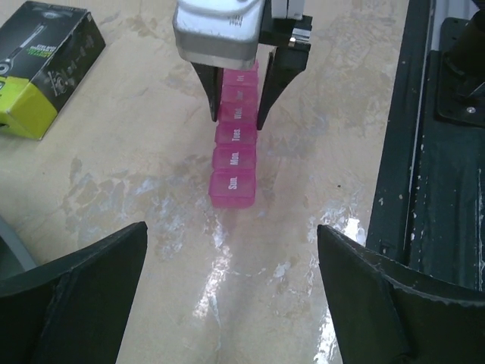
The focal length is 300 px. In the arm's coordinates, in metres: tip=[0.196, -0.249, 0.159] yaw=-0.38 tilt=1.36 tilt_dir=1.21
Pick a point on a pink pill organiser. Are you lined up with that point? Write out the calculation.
Pink pill organiser: at (233, 178)
Going straight down, the gripper lands at: (246, 287)
Gap right in the picture ≈ -0.008 m
Gap up in the picture ≈ 0.077 m
Picture right, in the arm's axes = (cos(yaw), sin(yaw)) = (cos(-0.38), sin(-0.38)) = (0.929, -0.371)
Picture up, in the arm's axes = (-sin(yaw), cos(yaw)) = (0.371, 0.929)
Move = gap right × picture right + gap up × picture up = -0.008 × (0.929, -0.371) + 0.077 × (0.371, 0.929) = (0.021, 0.075) m
New position = tip + move = (0.196, -0.249) + (0.021, 0.075) = (0.217, -0.174) m
Length of the move = √(0.021² + 0.075²) = 0.078 m
Lined up (within 0.02 m)? 0.078 ≥ 0.02, so no
